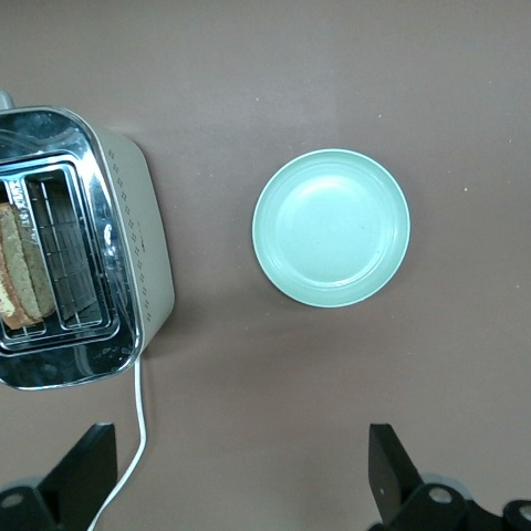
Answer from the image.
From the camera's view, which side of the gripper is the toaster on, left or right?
Left.
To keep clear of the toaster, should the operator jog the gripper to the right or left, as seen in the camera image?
Right.
